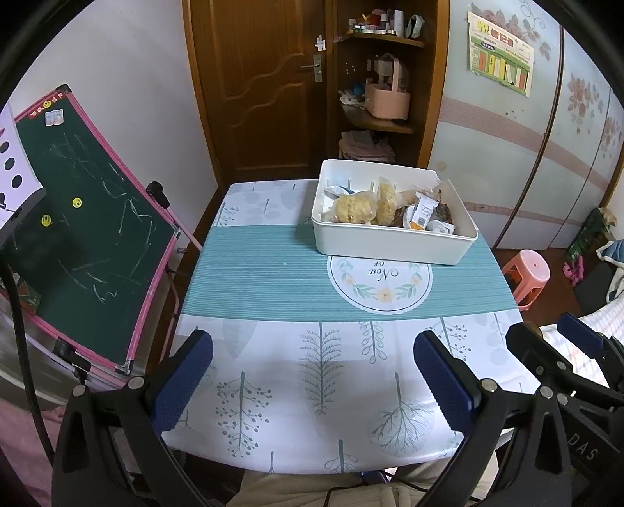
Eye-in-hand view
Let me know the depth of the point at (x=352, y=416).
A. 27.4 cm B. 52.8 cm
A. 27.4 cm
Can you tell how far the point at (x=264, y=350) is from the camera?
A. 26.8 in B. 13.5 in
B. 13.5 in
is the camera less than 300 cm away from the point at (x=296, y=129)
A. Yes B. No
A. Yes
